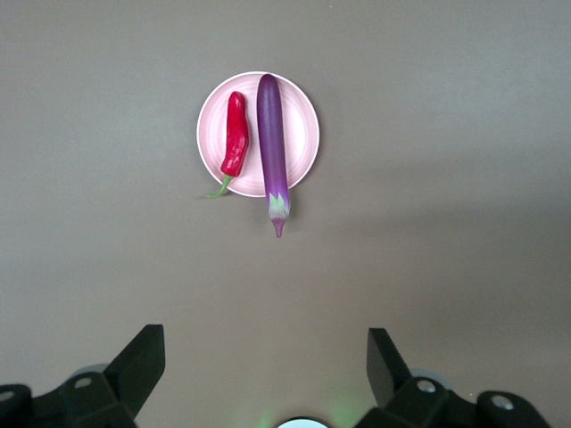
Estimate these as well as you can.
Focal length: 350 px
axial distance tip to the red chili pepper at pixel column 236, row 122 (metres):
0.390
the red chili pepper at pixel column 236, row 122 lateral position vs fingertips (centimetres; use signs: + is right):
-7.0
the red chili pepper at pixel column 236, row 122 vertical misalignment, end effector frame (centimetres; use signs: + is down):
-17.7
